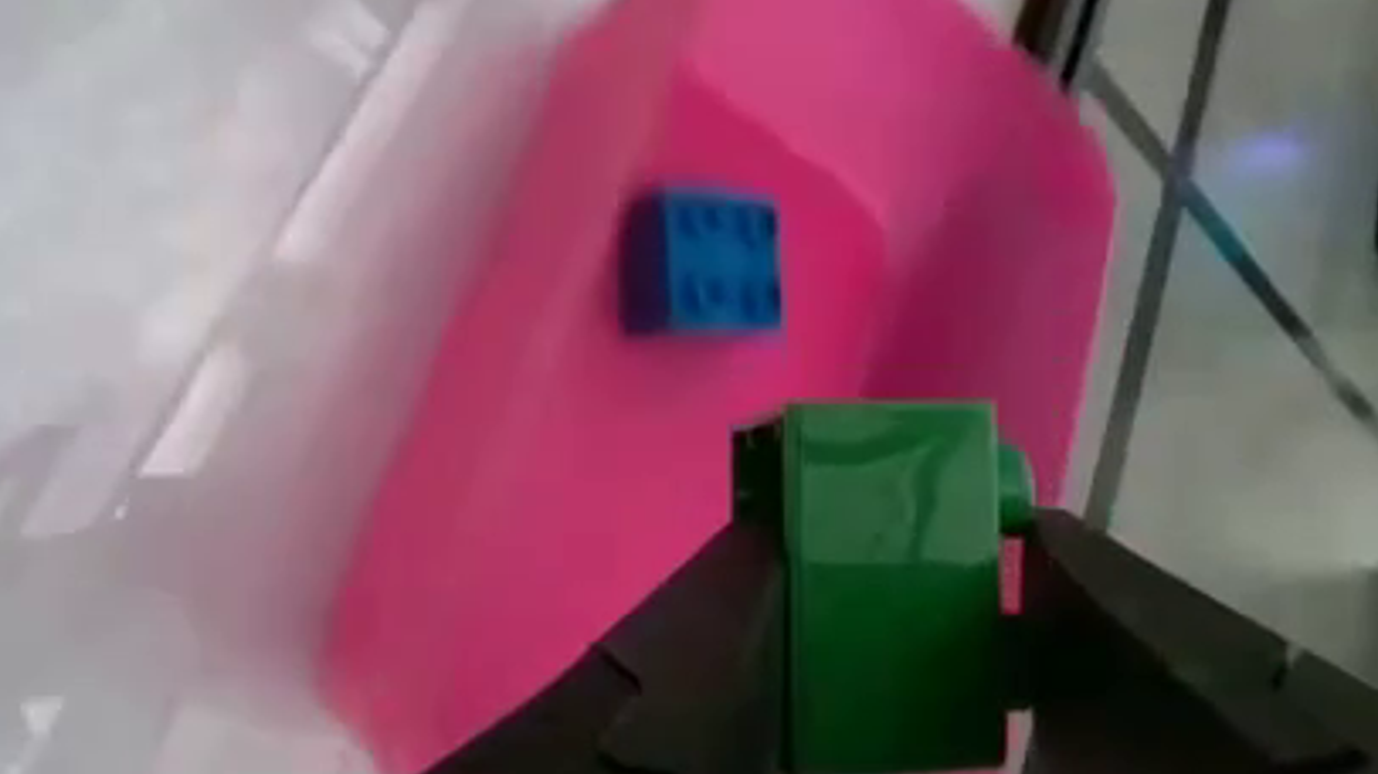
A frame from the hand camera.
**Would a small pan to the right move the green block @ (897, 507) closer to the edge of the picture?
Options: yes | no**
no

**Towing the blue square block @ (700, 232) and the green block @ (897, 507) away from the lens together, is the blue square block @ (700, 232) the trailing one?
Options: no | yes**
no

